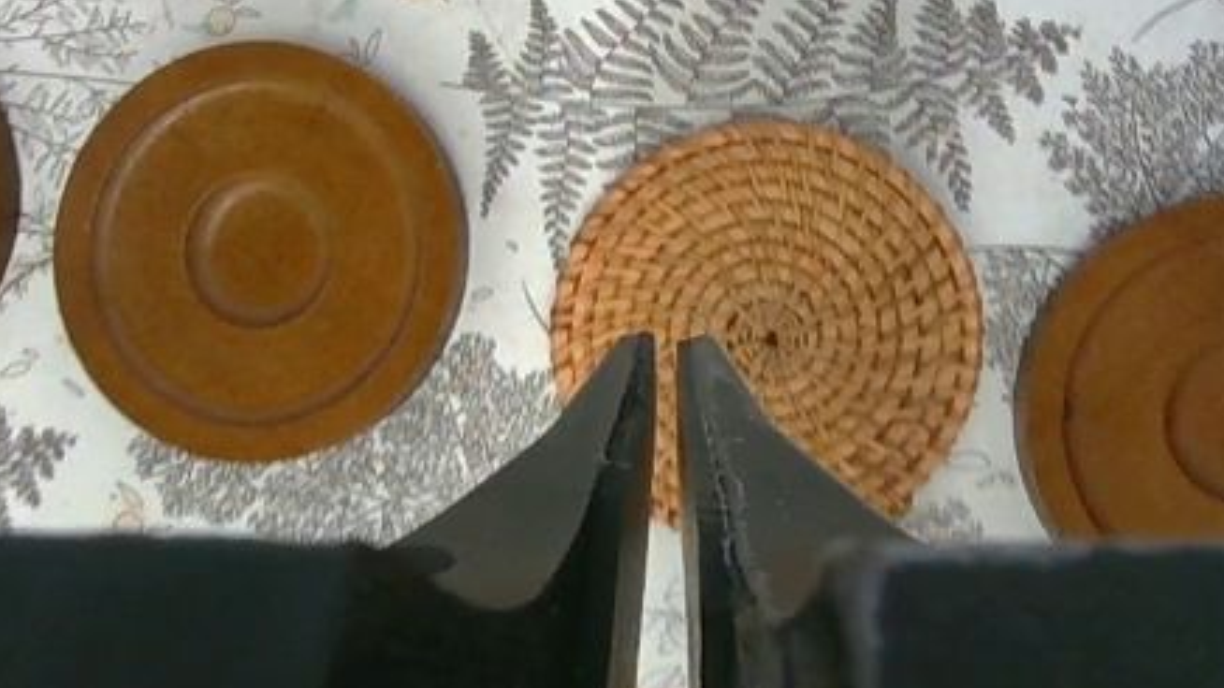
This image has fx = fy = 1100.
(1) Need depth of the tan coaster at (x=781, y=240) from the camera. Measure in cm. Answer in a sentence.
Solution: The tan coaster at (x=781, y=240) appears at a camera distance of 27.5 centimetres.
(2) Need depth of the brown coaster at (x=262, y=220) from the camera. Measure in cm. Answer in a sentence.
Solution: The brown coaster at (x=262, y=220) appears at a camera distance of 28.7 centimetres.
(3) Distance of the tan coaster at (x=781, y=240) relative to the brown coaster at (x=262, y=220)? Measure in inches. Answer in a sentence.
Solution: The Euclidean distance from the brown coaster at (x=262, y=220) to the tan coaster at (x=781, y=240) measures 5.3 inches.
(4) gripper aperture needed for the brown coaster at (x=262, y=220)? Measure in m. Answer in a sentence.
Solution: For the brown coaster at (x=262, y=220), the width is 0.109 metres.
